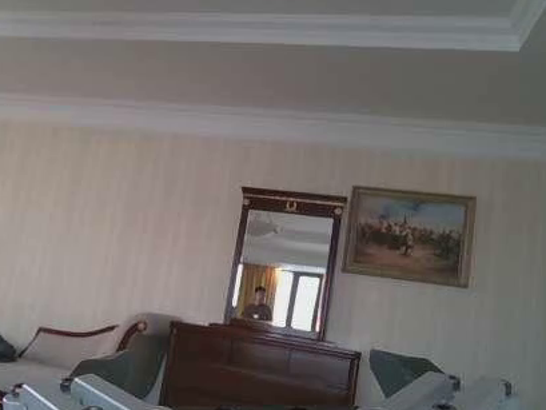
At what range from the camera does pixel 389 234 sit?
3.604 m

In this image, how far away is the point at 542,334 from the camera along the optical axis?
10.932ft

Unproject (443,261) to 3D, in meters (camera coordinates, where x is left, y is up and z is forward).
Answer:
(-1.099, -0.369, 3.516)

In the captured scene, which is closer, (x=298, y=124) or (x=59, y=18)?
(x=59, y=18)

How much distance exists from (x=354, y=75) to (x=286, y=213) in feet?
3.353

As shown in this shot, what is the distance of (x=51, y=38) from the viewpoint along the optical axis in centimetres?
323.3

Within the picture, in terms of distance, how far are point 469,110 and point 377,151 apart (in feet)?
2.058

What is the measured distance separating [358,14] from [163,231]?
1.980 metres

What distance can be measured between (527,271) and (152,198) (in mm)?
2586

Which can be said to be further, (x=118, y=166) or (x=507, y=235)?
(x=118, y=166)

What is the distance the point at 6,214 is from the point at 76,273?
2.672ft

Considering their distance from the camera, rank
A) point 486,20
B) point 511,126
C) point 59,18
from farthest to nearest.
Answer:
point 511,126, point 59,18, point 486,20

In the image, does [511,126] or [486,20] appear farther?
[511,126]

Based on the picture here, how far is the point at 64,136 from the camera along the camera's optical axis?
4133 mm

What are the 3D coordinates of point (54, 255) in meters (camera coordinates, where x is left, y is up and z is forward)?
(1.689, -0.389, 3.901)

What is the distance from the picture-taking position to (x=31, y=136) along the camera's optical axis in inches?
164.38

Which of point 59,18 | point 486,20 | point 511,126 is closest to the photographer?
point 486,20

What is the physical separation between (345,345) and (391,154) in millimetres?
1340

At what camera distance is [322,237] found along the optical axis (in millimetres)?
3629

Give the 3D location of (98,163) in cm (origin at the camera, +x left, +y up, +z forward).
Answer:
(137.1, 32.5, 403.8)

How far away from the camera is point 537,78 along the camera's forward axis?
3025mm

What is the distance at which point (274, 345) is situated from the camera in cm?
309.6

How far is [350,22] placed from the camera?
291.9 centimetres
